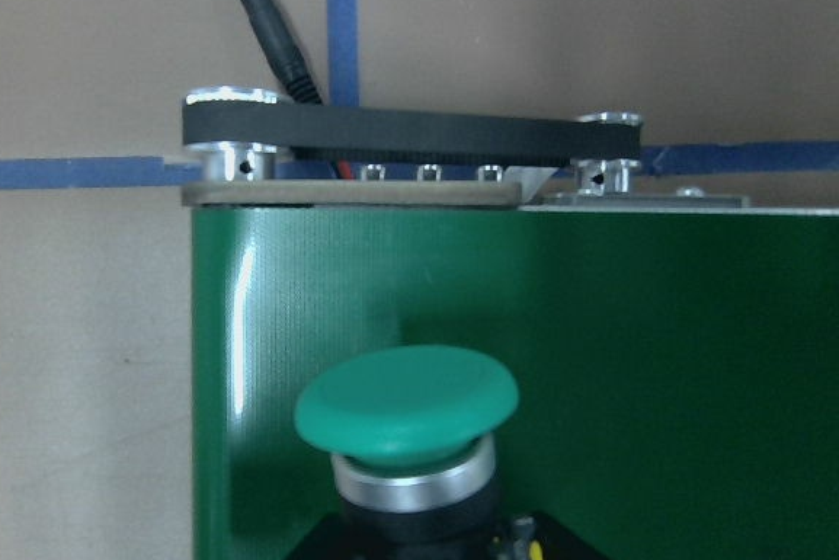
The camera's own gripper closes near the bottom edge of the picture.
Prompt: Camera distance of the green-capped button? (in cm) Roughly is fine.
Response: about 12 centimeters

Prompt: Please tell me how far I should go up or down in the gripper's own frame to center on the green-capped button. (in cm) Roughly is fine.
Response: up: 4 centimeters

